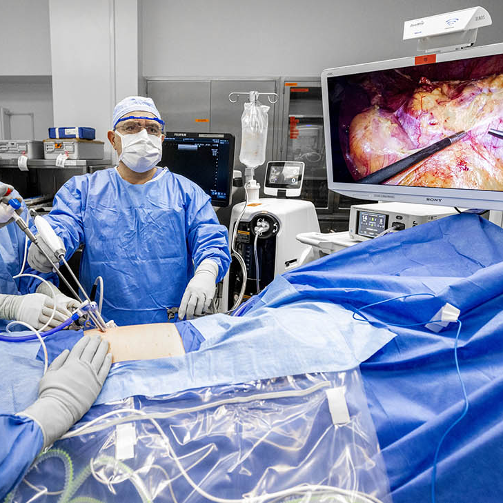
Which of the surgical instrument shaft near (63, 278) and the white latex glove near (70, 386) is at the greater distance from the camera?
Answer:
The surgical instrument shaft
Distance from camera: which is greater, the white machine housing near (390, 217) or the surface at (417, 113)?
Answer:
The white machine housing near (390, 217)
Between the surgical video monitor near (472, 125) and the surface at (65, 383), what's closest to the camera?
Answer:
The surface at (65, 383)
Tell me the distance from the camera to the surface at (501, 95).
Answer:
1.26 m
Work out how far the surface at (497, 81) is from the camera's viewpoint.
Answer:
1.26 m
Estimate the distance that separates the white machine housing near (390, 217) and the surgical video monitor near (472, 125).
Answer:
0.39 m
